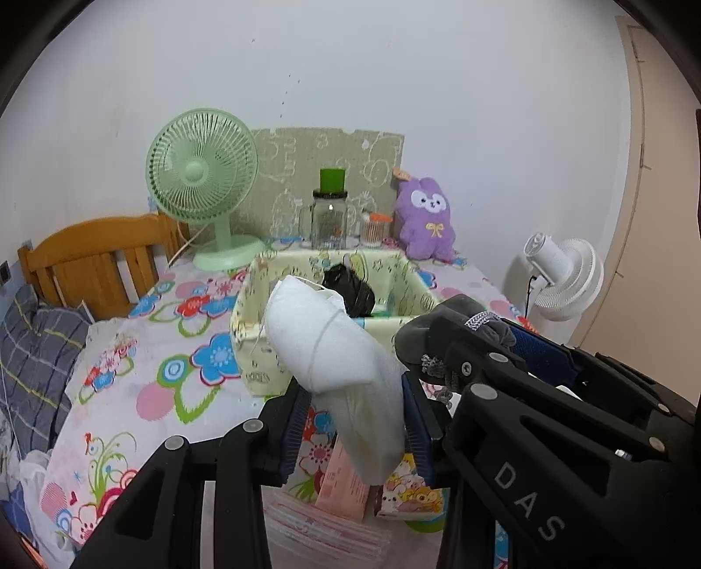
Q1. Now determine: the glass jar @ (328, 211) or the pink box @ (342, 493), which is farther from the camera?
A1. the glass jar

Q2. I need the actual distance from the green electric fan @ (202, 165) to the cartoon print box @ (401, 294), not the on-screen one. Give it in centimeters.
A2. 38 centimetres

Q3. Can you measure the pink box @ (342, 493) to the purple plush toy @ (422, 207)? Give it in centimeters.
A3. 57 centimetres

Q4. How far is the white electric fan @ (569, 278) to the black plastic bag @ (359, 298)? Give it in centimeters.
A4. 71 centimetres

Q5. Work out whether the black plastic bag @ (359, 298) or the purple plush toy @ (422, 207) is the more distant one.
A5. the purple plush toy

